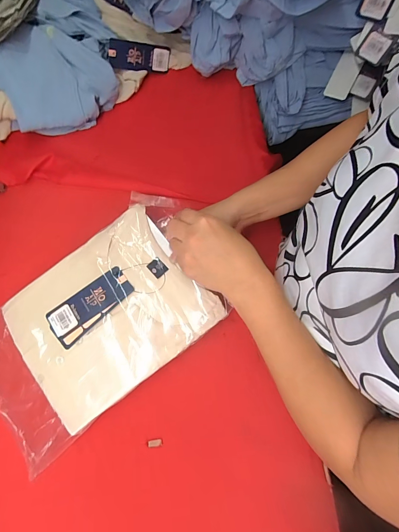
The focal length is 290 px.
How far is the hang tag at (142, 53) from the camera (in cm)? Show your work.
Edge pixels: (106, 53), (170, 59)
Actual size ≈ 12.2 cm
Size in pixels = √((170 - 106)² + (59 - 53)²) = 64 px
Depth = focal length × actual size / size in pixels = 290 × 12.2 / 64 = 55.3 cm
